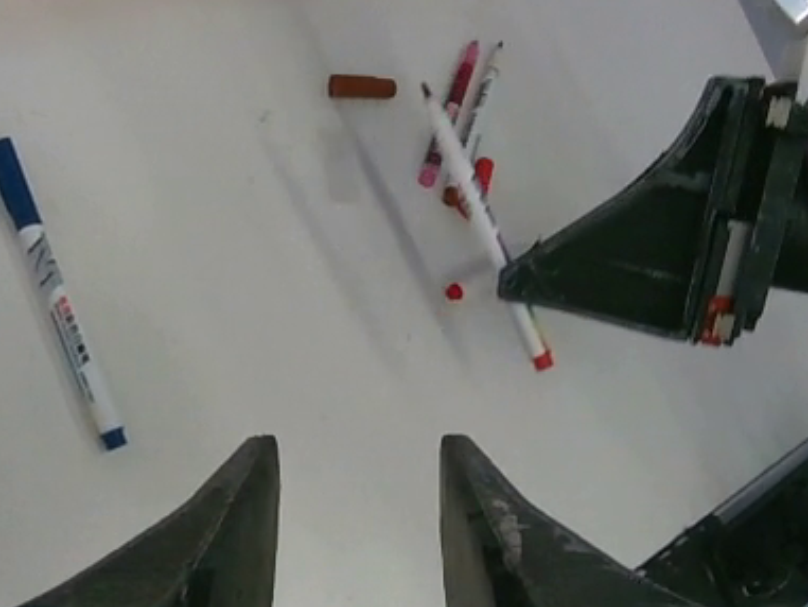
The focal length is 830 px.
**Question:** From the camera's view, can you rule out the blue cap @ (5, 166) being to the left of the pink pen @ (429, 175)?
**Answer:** no

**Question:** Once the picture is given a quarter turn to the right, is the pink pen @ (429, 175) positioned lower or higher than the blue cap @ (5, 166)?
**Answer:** lower

